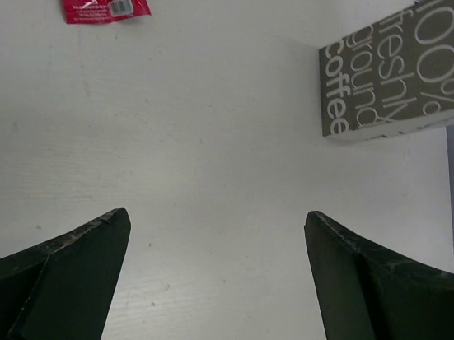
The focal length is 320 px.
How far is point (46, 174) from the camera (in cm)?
26.0
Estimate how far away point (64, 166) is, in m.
0.268
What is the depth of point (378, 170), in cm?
52.9
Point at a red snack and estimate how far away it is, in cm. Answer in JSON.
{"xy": [91, 1], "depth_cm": 27.9}
